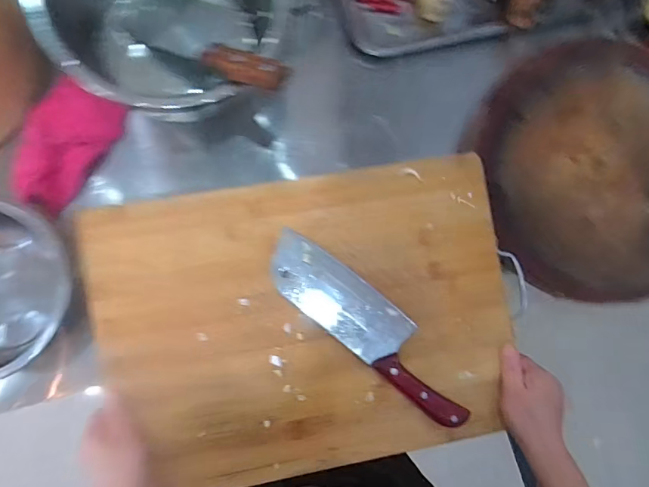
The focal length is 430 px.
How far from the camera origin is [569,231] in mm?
570

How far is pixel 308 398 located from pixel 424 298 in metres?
0.17

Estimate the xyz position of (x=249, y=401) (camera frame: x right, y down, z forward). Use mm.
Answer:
(-81, 173, 451)

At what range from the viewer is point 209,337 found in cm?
45.7

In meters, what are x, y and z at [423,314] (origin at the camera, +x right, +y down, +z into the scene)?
(0.113, 0.083, 0.484)

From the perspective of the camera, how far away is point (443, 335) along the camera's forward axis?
18.98 inches

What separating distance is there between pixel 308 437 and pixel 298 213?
245 mm

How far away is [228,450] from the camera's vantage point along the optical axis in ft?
1.44

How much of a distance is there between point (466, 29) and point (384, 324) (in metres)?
0.48

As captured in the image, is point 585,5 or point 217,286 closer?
point 217,286

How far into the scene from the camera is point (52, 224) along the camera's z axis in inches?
22.18

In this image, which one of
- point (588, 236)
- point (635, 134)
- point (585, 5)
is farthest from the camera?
point (585, 5)

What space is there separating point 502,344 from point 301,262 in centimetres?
24.3

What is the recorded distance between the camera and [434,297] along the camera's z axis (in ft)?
1.60

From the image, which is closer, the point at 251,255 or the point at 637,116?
the point at 251,255

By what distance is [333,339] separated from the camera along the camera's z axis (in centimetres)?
46.3

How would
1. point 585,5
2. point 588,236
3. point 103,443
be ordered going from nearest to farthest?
point 103,443 → point 588,236 → point 585,5

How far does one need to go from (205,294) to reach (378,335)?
19.1 cm

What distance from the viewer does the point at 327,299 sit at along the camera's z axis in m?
0.47

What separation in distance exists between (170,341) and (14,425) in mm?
1815

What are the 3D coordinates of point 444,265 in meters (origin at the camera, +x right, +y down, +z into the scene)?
(0.138, 0.029, 0.494)

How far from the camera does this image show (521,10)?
2.151ft

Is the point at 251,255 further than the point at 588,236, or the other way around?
the point at 588,236
